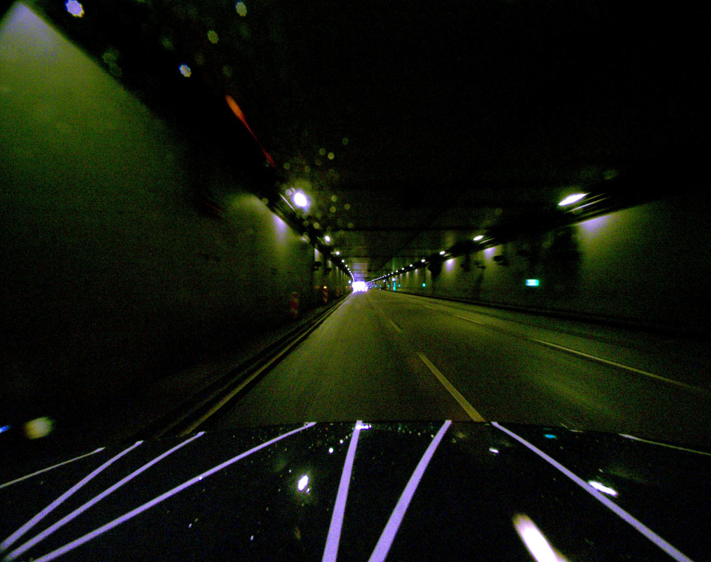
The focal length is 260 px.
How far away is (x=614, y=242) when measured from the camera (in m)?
9.56

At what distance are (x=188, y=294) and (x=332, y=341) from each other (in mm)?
4283

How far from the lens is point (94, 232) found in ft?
10.6

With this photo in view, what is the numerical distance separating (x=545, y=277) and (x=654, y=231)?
5187 mm

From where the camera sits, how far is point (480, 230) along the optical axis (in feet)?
56.2

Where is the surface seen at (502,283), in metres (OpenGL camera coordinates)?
(9.71, -0.20, -17.20)

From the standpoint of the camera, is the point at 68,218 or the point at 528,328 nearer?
the point at 68,218

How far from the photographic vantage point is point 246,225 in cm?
739

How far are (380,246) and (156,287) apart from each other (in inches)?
823

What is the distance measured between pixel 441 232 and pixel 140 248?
16522mm

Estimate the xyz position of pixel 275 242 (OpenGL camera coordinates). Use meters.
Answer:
(-2.97, 1.41, -9.79)

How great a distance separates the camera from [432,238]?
19879 millimetres

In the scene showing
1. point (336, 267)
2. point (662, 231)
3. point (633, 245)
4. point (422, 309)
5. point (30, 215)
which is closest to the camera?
point (30, 215)

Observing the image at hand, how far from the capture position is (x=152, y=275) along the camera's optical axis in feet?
13.5

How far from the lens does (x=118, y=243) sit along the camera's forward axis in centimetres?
356

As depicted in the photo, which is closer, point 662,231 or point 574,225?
point 662,231

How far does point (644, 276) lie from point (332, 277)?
75.9ft

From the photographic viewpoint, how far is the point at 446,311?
15180 millimetres

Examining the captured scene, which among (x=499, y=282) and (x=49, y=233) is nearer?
(x=49, y=233)

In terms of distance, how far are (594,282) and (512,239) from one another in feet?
20.7

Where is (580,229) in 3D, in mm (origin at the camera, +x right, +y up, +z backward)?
(9366, 2140, -10909)

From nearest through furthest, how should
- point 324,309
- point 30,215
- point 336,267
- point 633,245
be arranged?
1. point 30,215
2. point 633,245
3. point 324,309
4. point 336,267

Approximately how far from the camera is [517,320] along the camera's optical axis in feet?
35.2
